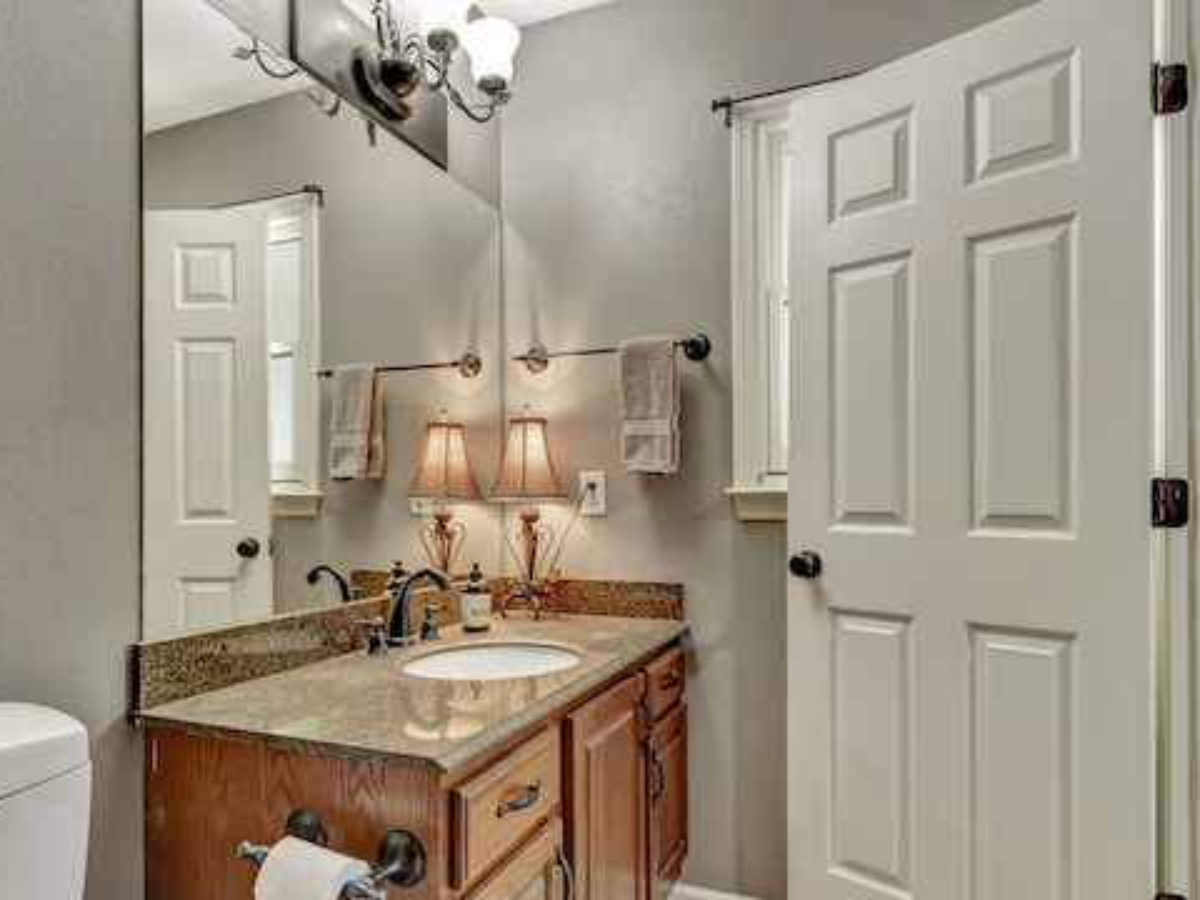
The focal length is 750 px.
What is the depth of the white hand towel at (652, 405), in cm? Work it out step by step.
Edges: (648, 338), (650, 474)
Physical size: about 36.8 cm
Apparent size = sqrt((650 - 648)^2 + (474 - 338)^2) = 136 px
Distance = focal length * physical size / apparent size = 750 * 36.8 / 136 = 202.9 cm
